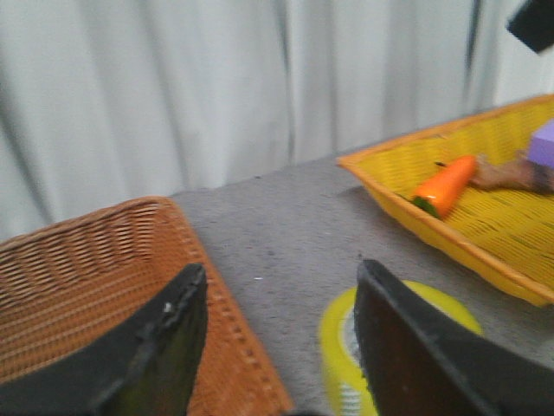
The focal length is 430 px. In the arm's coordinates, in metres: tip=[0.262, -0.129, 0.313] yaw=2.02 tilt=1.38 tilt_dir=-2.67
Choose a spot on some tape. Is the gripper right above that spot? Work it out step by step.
Tape: at (339, 342)
Where the gripper would land: below the image
Error right in the image ≈ 0.034 m
Error up in the image ≈ 0.119 m
Image right, in the arm's axes = (cos(yaw), sin(yaw)) = (cos(2.02), sin(2.02)) = (-0.434, 0.901)
Image up, in the arm's axes = (-sin(yaw), cos(yaw)) = (-0.901, -0.434)
Move = error right × image right + error up × image up = 0.034 × (-0.434, 0.901) + 0.119 × (-0.901, -0.434) = (-0.122, -0.021) m
Goal = tip + move = (0.262, -0.129) + (-0.122, -0.021) = (0.140, -0.150) m
Length of the move = √((-0.122)² + (-0.021)²) = 0.124 m
Lined up (within 0.02 m)? 0.124 ≥ 0.02, so no
